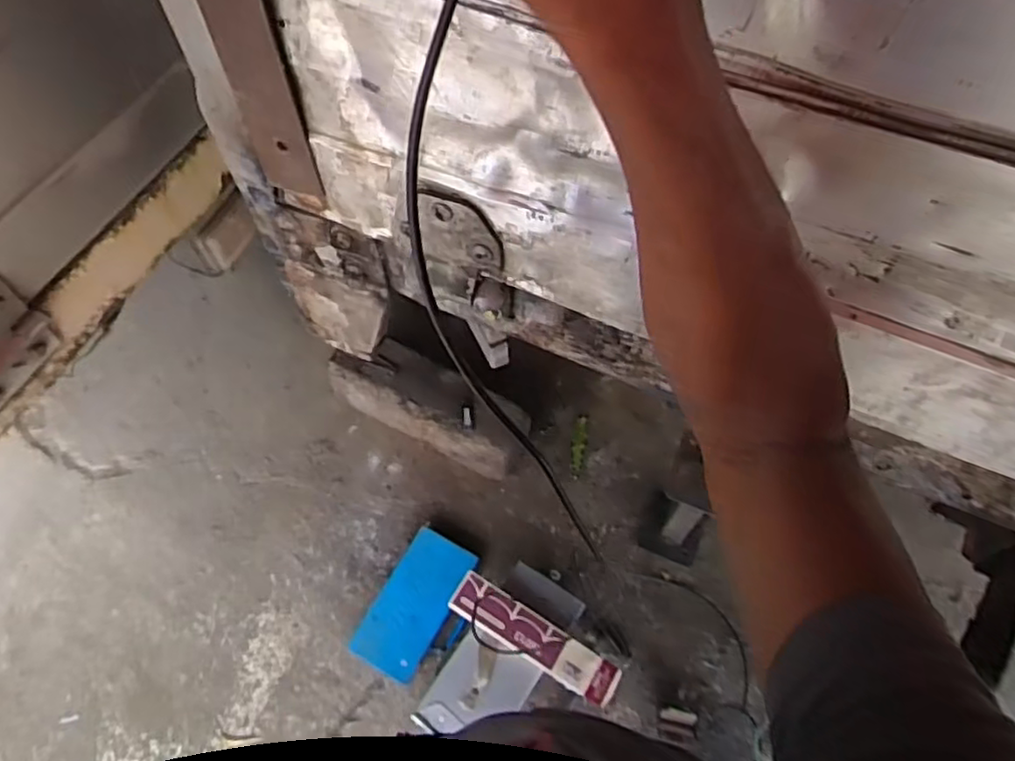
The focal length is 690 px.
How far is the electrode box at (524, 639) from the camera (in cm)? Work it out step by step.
Opposite edges: (454, 592), (614, 693)
Actual size: about 36.3 cm
Apparent size = sqrt((614 - 454)^2 + (693 - 592)^2) = 189 px
Distance = focal length * actual size / apparent size = 690 * 36.3 / 189 = 132.5 cm
